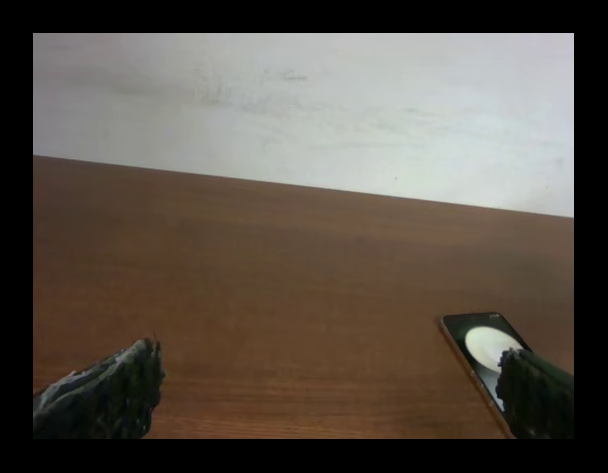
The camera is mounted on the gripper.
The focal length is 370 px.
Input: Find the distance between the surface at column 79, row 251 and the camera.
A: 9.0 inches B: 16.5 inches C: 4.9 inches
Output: B
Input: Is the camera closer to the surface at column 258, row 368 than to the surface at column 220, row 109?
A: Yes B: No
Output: A
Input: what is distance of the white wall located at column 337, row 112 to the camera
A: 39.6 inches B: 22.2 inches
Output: B
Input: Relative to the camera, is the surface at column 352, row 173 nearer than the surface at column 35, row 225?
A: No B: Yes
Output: A
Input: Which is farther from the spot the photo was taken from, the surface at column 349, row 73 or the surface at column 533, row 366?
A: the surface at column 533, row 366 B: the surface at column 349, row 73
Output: B
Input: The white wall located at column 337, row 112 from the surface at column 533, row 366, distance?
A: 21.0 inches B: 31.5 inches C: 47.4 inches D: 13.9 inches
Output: A
